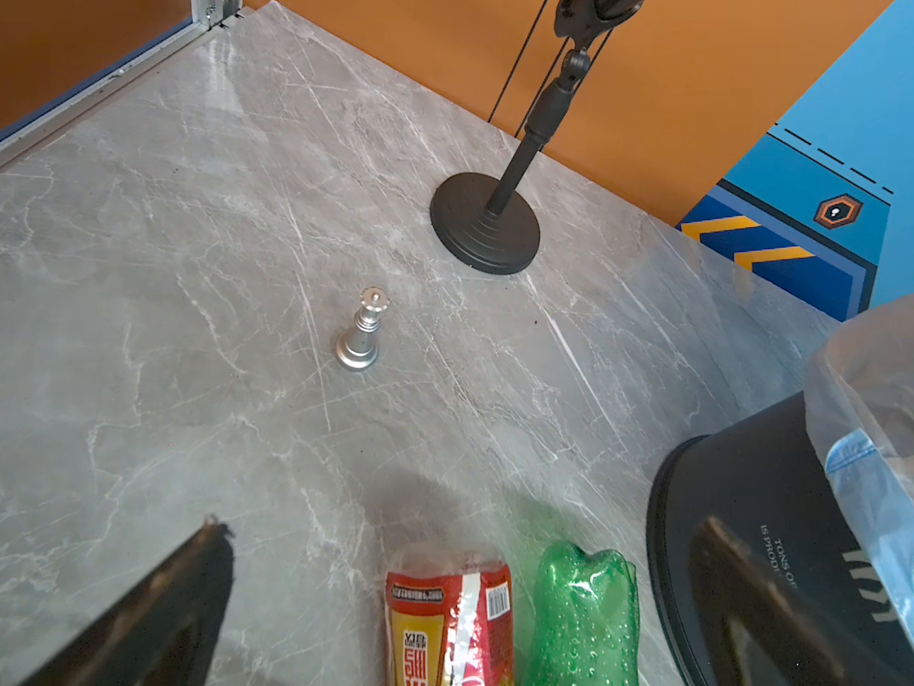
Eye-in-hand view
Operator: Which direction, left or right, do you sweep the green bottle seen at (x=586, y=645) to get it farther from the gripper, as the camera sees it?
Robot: right
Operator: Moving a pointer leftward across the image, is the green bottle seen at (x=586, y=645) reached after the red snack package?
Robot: no
